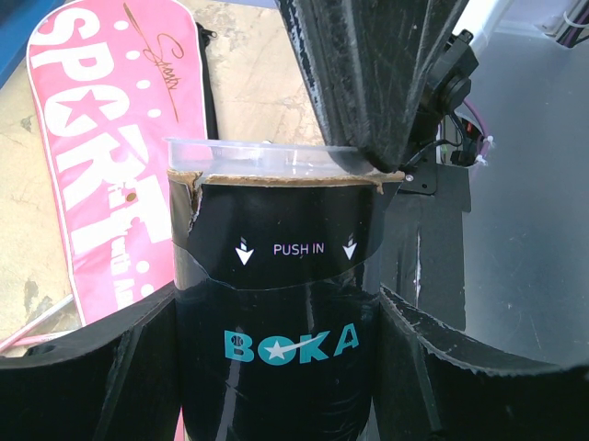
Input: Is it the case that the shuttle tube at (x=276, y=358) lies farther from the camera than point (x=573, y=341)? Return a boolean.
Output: false
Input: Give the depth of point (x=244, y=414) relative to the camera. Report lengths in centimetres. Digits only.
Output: 9.9
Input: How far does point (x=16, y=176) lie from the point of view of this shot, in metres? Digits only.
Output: 0.432
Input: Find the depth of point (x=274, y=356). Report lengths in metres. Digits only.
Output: 0.093
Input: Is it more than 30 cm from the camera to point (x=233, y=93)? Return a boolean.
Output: true
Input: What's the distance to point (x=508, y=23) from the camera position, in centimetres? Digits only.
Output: 60.4
